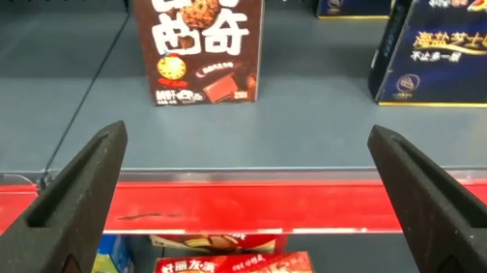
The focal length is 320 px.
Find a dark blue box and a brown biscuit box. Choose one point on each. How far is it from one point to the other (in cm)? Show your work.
Dark blue box: at (460, 40), depth ≈ 23.3 cm
Brown biscuit box: at (201, 36), depth ≈ 23.6 cm
Gap across the image ≈ 19.3 cm
Depth gap = 23.6 - 23.3 = 0.3 cm
Total distance = √(gap across the image² + depth gap²) = √(19.3² + 0.3²) = 19.3 cm
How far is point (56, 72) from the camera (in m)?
0.321
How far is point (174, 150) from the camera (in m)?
0.239
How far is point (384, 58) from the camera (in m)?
0.259
